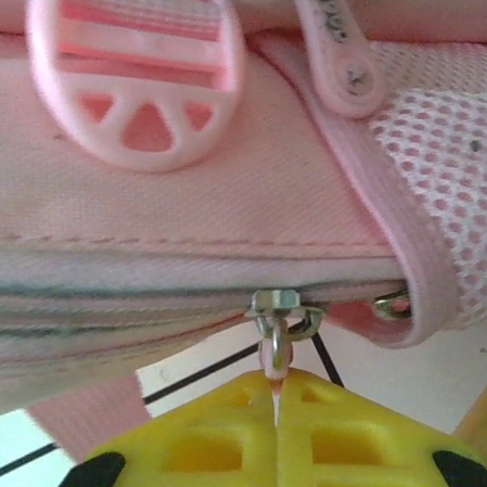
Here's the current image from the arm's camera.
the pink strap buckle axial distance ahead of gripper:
11 mm
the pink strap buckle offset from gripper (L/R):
22 mm to the left
